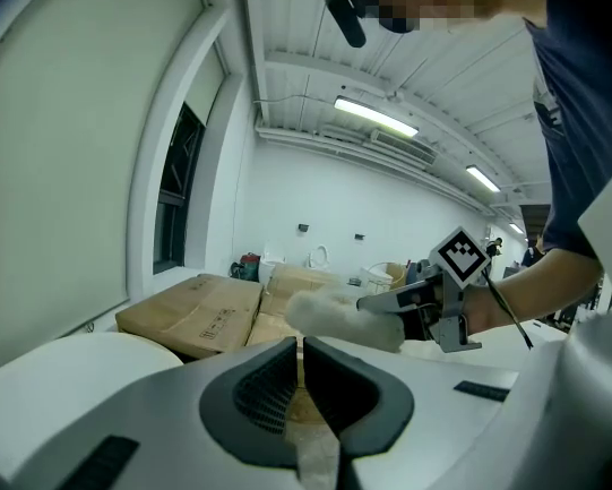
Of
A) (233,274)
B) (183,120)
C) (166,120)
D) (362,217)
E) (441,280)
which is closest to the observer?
(441,280)

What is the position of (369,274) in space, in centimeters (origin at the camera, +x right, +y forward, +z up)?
(102.4, 264.8, -46.7)

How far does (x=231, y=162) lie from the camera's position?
170.4 cm

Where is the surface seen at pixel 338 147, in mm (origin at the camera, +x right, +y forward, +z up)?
(545, 2596, 1598)

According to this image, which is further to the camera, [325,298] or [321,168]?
[321,168]

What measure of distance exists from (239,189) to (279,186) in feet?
2.759

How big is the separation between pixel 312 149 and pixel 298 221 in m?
1.296

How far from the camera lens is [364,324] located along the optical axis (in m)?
0.205

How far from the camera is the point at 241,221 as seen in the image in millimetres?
2621

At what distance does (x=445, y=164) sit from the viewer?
8.784ft

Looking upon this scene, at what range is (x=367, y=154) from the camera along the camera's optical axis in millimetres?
2634

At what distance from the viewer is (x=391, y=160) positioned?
2.637 metres

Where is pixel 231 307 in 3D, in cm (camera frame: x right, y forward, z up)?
(-34.3, 71.4, -28.6)

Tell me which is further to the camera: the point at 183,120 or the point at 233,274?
the point at 233,274

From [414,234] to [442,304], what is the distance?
3.838 metres

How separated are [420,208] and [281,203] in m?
2.927

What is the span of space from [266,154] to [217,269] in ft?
6.942

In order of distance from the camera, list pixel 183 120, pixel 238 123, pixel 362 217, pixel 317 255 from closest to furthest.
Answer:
1. pixel 183 120
2. pixel 238 123
3. pixel 317 255
4. pixel 362 217

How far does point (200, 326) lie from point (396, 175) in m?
3.762

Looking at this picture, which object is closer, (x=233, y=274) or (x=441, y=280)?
(x=441, y=280)

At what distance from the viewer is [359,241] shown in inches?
124.86

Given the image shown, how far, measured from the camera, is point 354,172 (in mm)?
3030

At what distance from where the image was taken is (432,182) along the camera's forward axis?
2.925 meters
